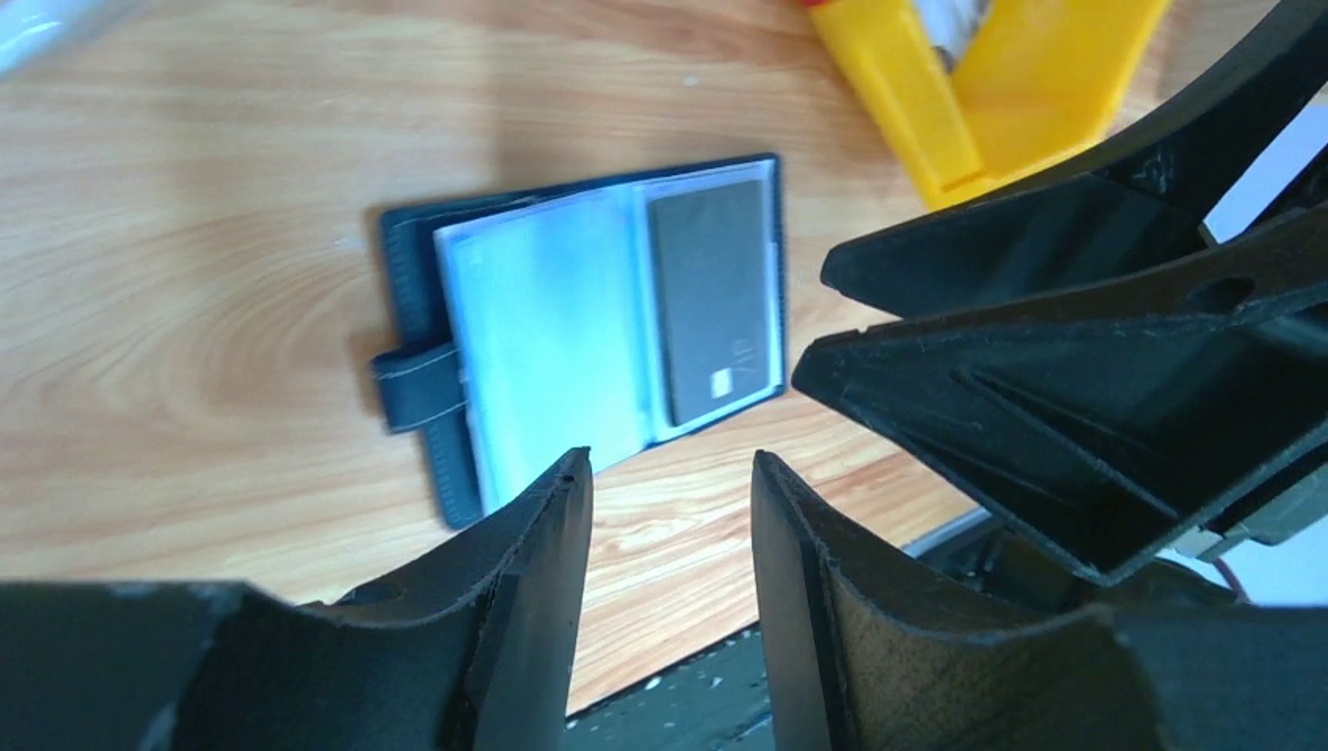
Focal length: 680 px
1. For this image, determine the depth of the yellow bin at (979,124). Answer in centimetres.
I'd estimate 29.4 centimetres.
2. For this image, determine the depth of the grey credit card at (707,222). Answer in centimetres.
I'd estimate 24.3 centimetres.
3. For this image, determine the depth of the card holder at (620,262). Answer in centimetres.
I'd estimate 22.6 centimetres.
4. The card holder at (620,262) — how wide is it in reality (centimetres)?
I'd put it at 9.7 centimetres.
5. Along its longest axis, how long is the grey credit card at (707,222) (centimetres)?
Best guess, 8.3 centimetres.
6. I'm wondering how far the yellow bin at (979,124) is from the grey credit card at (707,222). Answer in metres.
0.143 metres or so.
